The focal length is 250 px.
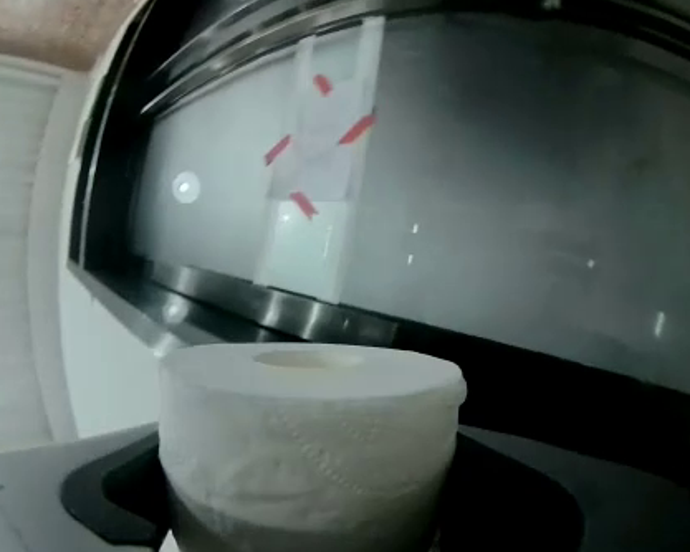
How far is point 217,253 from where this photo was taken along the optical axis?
27.28 inches

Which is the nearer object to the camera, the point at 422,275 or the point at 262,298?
the point at 422,275

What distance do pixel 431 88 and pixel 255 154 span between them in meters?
0.462

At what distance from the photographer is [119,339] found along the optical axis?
686 millimetres

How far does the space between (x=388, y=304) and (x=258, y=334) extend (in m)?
0.289

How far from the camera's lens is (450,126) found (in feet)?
1.405

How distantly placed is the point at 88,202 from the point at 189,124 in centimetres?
68.7

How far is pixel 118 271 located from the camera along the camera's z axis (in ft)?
3.011

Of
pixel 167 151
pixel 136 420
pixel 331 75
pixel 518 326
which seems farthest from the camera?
pixel 167 151

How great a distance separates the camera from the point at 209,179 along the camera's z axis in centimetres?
72.9

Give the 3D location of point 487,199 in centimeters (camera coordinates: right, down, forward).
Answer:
(24.4, -13.4, 40.3)

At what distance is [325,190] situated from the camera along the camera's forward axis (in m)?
0.539

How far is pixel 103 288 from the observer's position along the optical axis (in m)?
0.652

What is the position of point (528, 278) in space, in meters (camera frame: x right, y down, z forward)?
(0.303, -0.002, 0.373)

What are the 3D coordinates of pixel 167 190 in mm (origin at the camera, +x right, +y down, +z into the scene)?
(-708, -369, 856)

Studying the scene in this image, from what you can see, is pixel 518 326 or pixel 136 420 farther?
pixel 136 420

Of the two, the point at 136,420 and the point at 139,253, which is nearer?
the point at 136,420

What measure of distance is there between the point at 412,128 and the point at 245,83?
597 millimetres

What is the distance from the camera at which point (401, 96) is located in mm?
469

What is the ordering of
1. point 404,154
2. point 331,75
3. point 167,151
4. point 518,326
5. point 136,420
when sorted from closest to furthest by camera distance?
point 518,326 → point 404,154 → point 331,75 → point 136,420 → point 167,151

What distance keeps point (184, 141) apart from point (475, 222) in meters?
1.043

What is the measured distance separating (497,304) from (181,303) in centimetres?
78.2

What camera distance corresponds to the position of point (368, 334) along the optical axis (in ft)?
1.543
